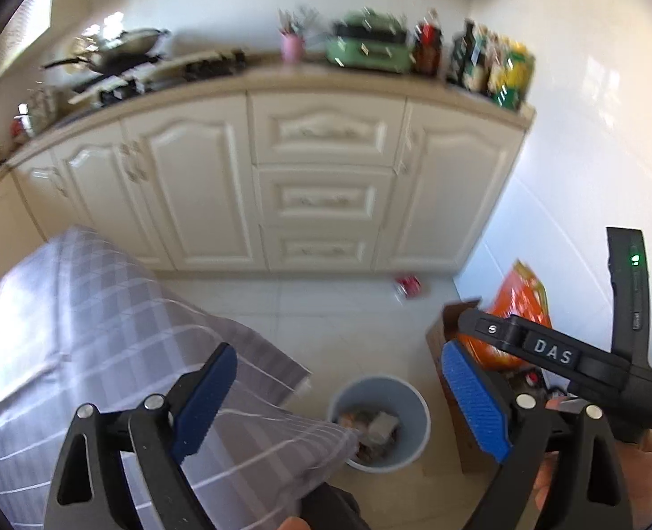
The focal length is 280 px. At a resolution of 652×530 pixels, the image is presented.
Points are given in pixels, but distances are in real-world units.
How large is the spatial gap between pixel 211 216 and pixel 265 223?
0.189 m

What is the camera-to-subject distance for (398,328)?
3.324 feet

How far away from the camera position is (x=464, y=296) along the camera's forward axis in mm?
1087

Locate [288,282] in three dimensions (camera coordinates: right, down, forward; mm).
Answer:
(-155, 74, 1140)

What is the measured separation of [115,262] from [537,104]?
1035 mm

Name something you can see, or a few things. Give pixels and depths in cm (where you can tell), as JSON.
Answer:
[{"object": "pale tiled floor", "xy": [336, 328], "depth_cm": 100.5}, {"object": "cardboard box", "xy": [452, 400]}, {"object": "grey checked cloth", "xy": [113, 337], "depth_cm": 17.8}, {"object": "orange bag", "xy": [522, 310]}, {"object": "cream cabinets", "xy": [323, 185], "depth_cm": 79.0}, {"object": "grey trash bin", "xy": [379, 422], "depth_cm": 70.0}]

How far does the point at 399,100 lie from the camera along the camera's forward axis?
595 mm

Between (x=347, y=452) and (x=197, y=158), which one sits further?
(x=197, y=158)

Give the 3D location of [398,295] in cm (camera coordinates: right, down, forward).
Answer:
(30.3, 12.9, 112.0)

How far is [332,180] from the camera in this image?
77.7cm

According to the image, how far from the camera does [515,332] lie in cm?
12.2

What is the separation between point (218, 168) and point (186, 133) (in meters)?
0.147

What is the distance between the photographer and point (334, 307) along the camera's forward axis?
41.98 inches

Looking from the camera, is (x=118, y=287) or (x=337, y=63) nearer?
(x=118, y=287)

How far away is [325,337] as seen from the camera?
3.207 feet

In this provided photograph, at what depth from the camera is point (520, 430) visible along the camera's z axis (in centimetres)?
5.2

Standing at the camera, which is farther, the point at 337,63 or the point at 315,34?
the point at 315,34

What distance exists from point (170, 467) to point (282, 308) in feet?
3.360
